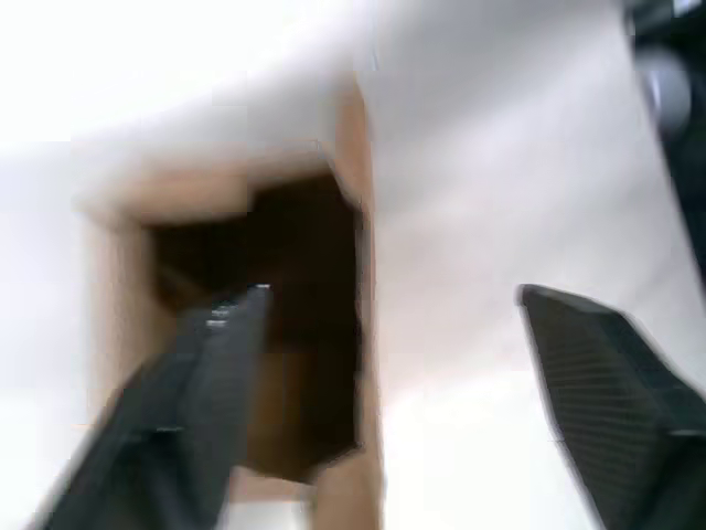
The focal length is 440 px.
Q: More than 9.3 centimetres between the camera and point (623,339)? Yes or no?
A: no
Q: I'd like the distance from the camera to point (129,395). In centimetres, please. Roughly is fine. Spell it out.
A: six centimetres
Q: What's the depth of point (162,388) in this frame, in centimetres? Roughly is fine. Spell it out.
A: six centimetres
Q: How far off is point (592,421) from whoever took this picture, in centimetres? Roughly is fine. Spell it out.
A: seven centimetres
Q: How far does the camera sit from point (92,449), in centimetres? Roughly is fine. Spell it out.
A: six centimetres
